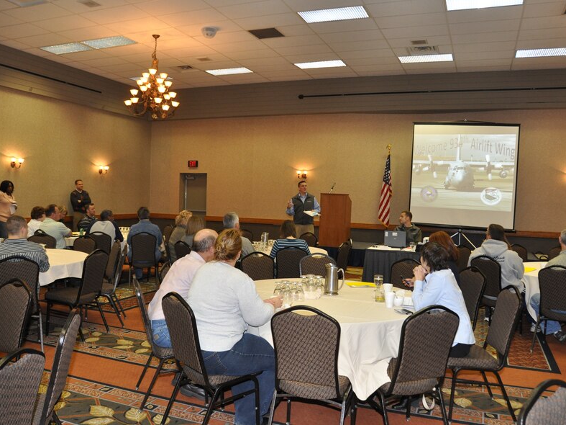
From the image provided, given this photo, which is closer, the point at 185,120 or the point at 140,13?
the point at 140,13

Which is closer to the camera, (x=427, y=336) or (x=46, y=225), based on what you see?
(x=427, y=336)

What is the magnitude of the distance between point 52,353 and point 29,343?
14.4 inches

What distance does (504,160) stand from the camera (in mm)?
10731

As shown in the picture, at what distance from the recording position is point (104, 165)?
43.6 feet

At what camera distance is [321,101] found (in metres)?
12.4

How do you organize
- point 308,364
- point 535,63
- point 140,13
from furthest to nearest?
point 535,63, point 140,13, point 308,364

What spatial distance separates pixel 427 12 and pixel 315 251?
3895 mm

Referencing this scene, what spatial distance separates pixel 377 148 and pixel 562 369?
782 centimetres

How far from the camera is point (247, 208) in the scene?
13679 millimetres

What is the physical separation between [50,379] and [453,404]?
116 inches

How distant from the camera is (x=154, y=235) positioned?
8.44 meters

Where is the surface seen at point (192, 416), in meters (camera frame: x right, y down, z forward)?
(-0.67, 1.50, 3.73)

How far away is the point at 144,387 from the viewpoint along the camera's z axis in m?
4.26

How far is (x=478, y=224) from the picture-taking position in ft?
36.2

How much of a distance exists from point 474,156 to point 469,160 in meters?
0.14

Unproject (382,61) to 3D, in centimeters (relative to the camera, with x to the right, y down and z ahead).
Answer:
(204, -310, 1033)

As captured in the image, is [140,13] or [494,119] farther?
[494,119]

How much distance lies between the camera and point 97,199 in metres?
13.1

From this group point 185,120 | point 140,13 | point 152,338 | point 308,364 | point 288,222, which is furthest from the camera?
point 185,120

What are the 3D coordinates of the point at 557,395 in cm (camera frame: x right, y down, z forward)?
(93, 62, 169)

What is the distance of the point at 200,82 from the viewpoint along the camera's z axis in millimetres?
13126

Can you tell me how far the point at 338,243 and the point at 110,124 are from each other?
7.14 meters
